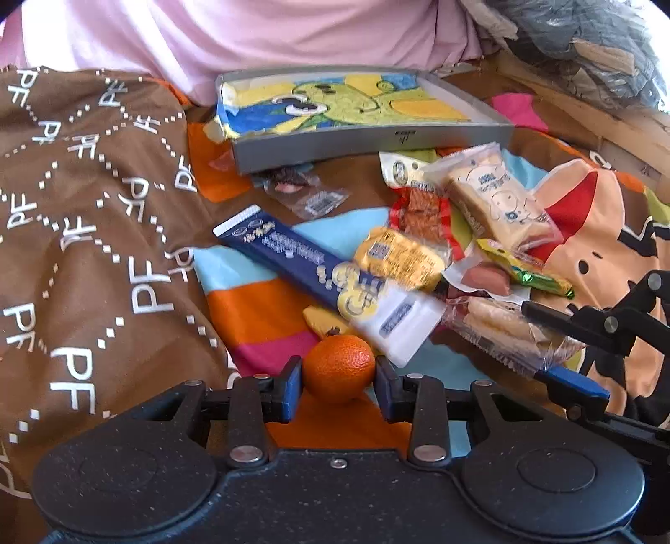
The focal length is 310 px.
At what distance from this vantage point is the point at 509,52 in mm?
423

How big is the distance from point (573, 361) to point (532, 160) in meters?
0.284

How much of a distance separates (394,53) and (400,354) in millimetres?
551

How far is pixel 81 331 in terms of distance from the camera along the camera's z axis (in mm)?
119

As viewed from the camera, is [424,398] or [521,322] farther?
[521,322]

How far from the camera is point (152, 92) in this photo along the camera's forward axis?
0.227 metres

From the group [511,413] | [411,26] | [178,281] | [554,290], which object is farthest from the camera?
[411,26]

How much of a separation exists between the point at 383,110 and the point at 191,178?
0.270m

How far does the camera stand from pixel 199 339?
6.28 inches

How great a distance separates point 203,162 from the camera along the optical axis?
0.890 ft

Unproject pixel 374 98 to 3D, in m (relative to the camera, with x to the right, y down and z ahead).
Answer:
(0.053, -0.280, 0.398)

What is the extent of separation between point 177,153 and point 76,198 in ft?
0.343

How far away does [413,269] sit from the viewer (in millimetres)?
209

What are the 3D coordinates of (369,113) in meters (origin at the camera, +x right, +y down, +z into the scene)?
(0.040, -0.226, 0.358)

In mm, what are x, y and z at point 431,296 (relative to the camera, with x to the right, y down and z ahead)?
(63, 5, 206)

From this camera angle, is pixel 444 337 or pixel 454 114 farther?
pixel 454 114

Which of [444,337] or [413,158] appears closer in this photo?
[444,337]

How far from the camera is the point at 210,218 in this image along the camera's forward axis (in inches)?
9.78

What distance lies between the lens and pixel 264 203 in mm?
260

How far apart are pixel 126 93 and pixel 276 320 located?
0.884 feet

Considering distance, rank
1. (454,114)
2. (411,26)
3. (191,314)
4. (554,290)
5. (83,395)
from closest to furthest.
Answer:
1. (83,395)
2. (191,314)
3. (554,290)
4. (454,114)
5. (411,26)

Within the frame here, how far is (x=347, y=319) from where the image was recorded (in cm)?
18.4

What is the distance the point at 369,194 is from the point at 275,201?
0.083 m
